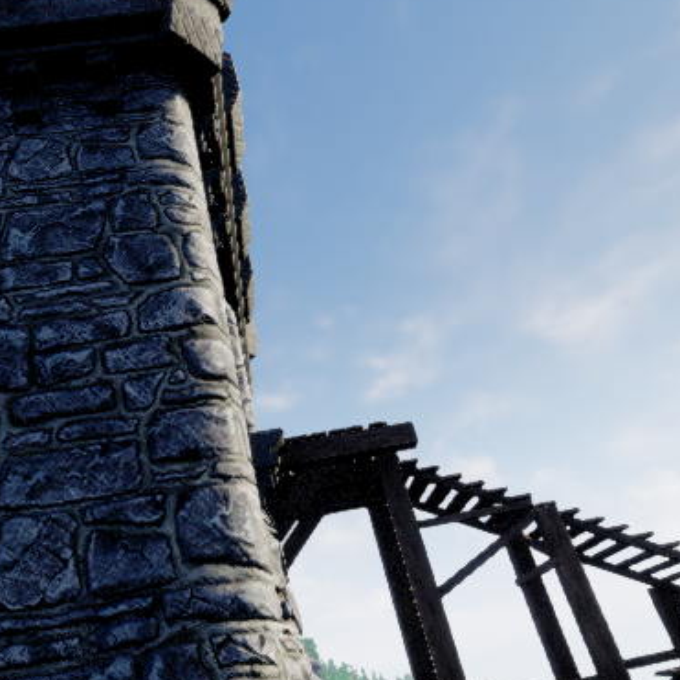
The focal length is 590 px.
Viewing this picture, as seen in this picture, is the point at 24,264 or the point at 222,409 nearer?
the point at 222,409

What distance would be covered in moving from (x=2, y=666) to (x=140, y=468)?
1818 millimetres

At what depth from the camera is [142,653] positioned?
4189 millimetres

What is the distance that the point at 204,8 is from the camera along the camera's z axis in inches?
338

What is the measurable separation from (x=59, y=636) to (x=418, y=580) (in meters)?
5.97

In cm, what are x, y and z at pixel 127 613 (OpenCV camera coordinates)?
(-169, 217, 433)

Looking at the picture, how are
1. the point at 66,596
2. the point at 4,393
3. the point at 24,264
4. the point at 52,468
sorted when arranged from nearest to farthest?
the point at 66,596 → the point at 52,468 → the point at 4,393 → the point at 24,264

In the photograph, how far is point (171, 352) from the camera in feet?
18.7

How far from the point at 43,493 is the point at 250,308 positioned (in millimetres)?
10862

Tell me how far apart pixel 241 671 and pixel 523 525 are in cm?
655

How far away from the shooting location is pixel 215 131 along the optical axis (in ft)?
29.3

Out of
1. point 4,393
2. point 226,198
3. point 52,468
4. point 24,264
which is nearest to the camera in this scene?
point 52,468

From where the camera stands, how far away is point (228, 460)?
5.20 metres

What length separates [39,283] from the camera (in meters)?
6.03

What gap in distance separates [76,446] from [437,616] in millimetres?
6129

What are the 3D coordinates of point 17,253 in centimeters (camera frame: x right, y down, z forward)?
(-359, -95, 622)

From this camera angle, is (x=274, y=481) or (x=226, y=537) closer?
(x=226, y=537)

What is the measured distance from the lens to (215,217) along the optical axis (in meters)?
9.53

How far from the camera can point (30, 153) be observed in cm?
711

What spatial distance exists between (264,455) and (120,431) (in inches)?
122

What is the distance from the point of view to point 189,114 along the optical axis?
8.28 meters

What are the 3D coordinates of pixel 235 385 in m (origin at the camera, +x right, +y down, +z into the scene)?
(-1.09, 0.48, 5.90)

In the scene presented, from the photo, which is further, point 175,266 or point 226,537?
point 175,266
